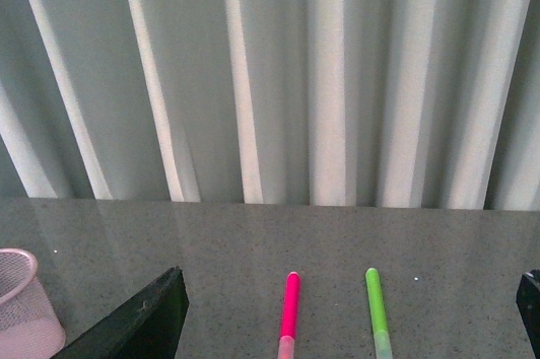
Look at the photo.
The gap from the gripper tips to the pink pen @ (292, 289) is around 381 mm.
